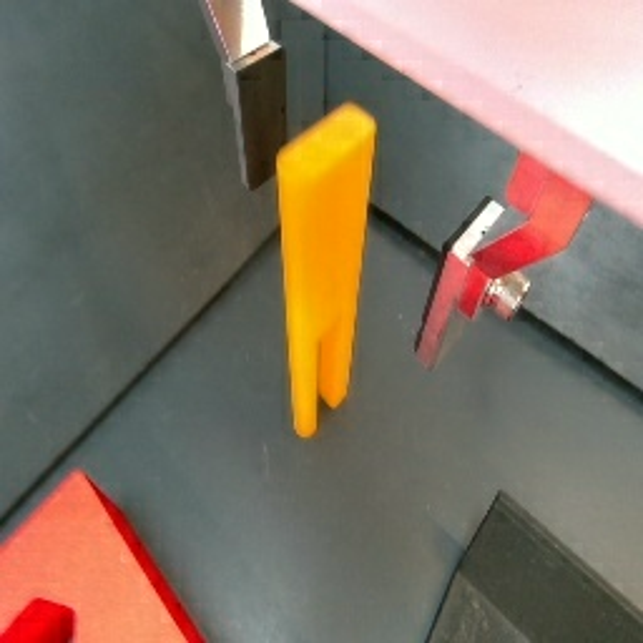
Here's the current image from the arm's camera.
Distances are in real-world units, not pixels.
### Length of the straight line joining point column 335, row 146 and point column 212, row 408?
Around 16.9 centimeters

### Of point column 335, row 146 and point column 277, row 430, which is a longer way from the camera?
Point column 277, row 430

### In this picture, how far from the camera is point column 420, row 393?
Around 26.4 centimeters

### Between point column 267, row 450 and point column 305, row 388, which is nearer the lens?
Point column 305, row 388

